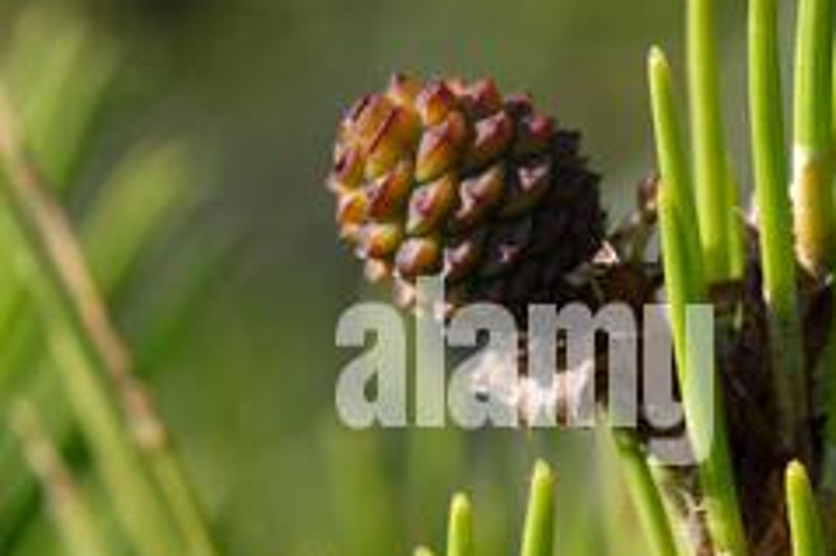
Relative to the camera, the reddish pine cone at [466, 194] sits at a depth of 27.4 cm.
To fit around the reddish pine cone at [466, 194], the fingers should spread 1.7 cm.
